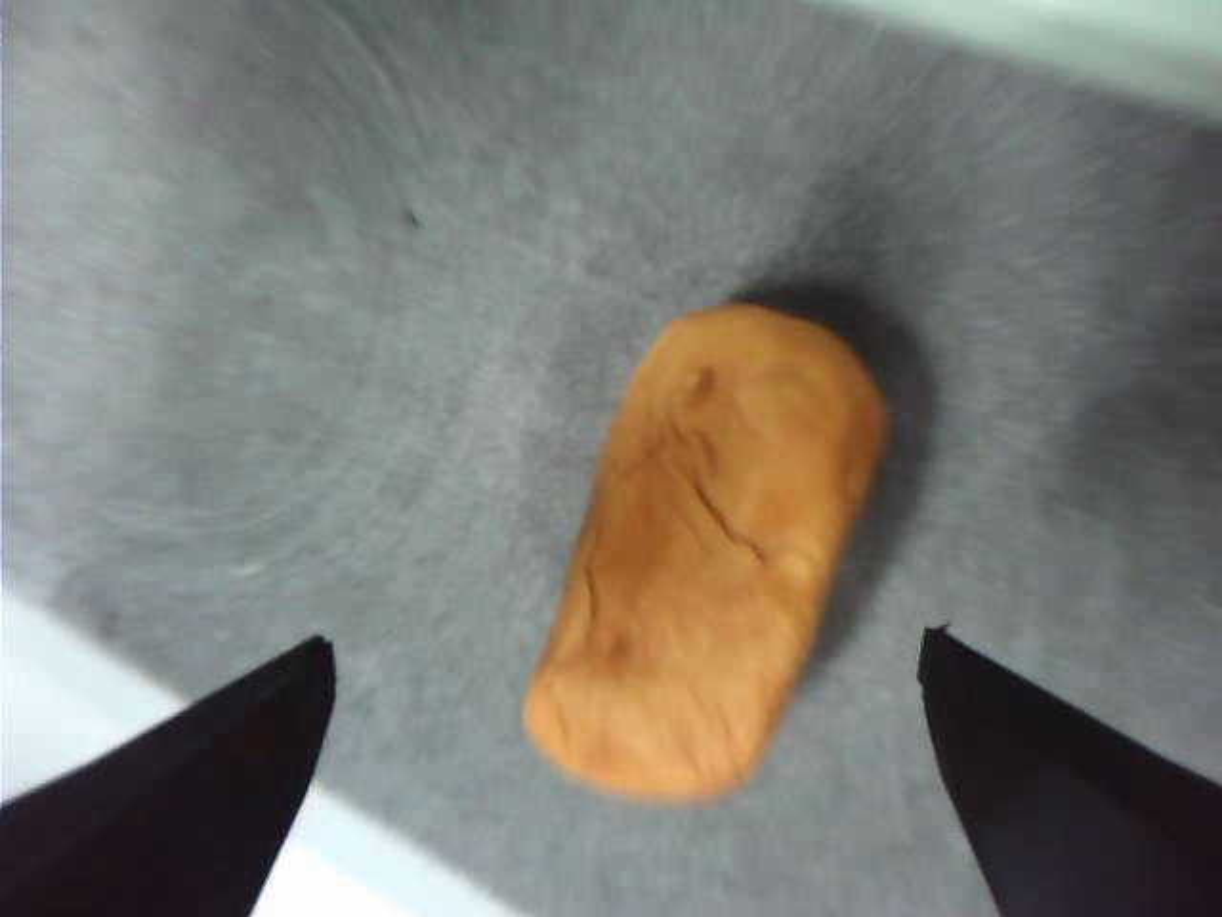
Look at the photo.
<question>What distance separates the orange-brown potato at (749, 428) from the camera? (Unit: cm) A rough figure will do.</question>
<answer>Approx. 14 centimetres</answer>
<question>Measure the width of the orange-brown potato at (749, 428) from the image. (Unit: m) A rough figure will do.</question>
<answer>Approx. 0.04 metres</answer>
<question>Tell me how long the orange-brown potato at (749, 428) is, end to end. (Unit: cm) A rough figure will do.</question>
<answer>Approx. 9 centimetres</answer>
